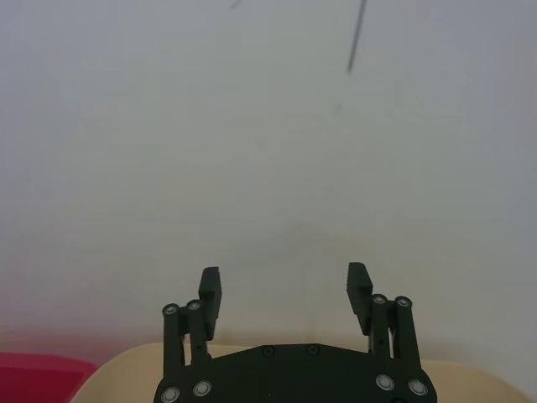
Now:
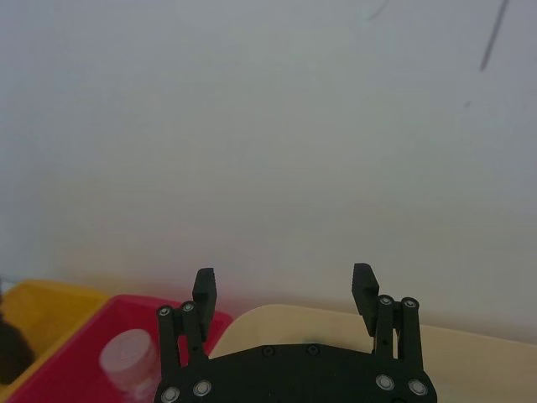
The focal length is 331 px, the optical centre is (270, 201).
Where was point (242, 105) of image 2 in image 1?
[153, 94]
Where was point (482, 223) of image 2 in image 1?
[418, 233]
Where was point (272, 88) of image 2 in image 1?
[187, 75]
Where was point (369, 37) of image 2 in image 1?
[295, 18]
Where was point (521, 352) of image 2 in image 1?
[455, 368]
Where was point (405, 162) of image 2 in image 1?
[337, 164]
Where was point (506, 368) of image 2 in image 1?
[441, 386]
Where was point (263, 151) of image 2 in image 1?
[181, 149]
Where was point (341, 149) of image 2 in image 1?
[267, 148]
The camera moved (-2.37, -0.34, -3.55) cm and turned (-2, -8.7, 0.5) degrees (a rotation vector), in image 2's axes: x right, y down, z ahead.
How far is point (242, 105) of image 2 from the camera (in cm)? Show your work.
Same point in image 1: (153, 94)
Lens distortion: small
Corrected for the turn = (153, 94) rotated by (2, 8.7, -0.5) degrees = (205, 87)
Shift in x = 205 - 242 = -37 px
Pixels from centre = 205 - 270 = -65 px
Depth = (focal length * move right - pixels from centre * move ahead) / shift = (331 * (-2.37) - (-65) * (-3.55)) / (-37) = (-784.47 - 230.75) / (-37) = -1015.22 / (-37) = 27.4 cm
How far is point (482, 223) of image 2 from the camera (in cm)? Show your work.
Same point in image 1: (418, 233)
Lens distortion: small
Corrected for the turn = (418, 233) rotated by (2, 8.7, -0.5) degrees = (483, 222)
Shift in x = 483 - 482 = 1 px, too small to triangulate
Estimated depth ~ 25.4 cm
